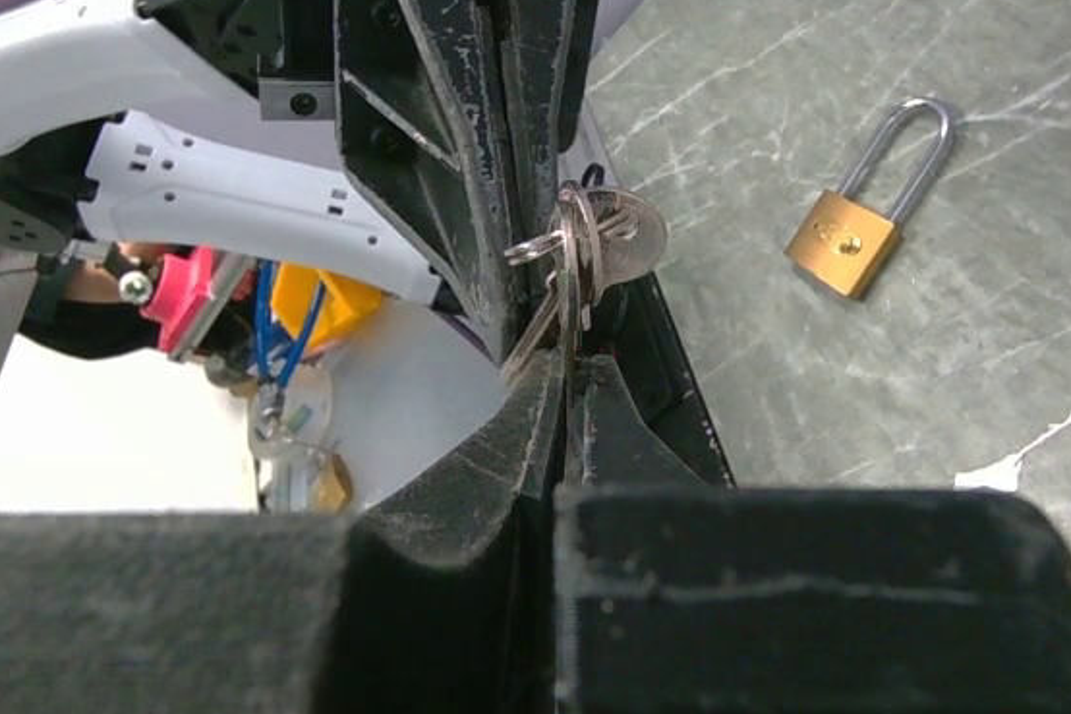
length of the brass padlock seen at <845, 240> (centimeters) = 11.9
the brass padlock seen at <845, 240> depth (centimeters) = 45.9
